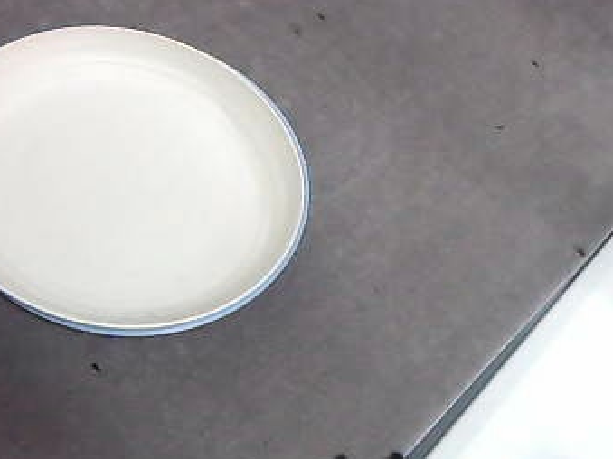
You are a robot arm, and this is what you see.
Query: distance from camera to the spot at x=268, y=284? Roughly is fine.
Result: approximately 19 in
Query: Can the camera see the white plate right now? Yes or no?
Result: yes
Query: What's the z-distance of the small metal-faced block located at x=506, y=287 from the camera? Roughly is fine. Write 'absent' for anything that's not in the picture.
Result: absent
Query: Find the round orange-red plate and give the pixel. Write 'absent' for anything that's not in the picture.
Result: absent
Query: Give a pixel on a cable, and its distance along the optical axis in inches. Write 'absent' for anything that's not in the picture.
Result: absent
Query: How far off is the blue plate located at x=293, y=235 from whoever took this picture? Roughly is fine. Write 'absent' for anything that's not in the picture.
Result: approximately 19 in
